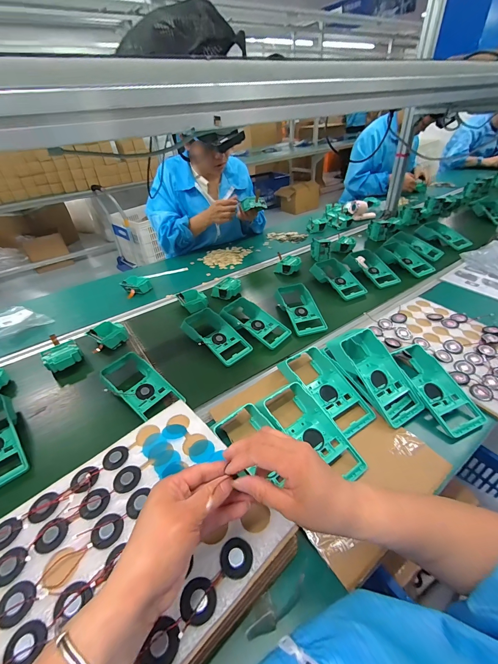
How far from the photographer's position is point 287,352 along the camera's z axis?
2.212ft

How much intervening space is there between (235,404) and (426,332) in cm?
48.9

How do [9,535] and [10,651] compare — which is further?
[9,535]

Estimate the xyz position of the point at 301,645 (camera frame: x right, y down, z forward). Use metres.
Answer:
(0.042, 0.250, 0.229)

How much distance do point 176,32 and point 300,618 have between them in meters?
0.790

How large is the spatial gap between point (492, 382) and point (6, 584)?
78.5cm

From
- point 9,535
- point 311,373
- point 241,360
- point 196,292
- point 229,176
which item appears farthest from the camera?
point 229,176

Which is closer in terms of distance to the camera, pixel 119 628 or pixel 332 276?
pixel 119 628

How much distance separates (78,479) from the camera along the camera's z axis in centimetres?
37.3

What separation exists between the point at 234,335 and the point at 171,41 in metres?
0.528

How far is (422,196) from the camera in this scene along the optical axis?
5.938ft

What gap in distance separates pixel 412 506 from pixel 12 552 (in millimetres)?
431

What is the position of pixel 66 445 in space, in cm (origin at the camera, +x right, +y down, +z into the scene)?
(-34.8, 21.6, 54.4)

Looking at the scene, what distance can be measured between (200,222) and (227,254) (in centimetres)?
15.8

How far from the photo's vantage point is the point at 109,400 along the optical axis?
0.625m

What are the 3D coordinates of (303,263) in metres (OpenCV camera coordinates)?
(0.215, -0.267, 1.125)

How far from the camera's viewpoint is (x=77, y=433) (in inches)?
22.17

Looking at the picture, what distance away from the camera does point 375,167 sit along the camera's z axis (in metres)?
1.733

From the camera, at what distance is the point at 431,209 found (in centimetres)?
141.2

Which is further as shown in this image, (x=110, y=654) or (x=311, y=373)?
(x=311, y=373)

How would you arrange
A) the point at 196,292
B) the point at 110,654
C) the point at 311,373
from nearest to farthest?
the point at 110,654, the point at 311,373, the point at 196,292

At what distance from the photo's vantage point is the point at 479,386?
0.544 metres

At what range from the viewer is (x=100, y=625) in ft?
0.618
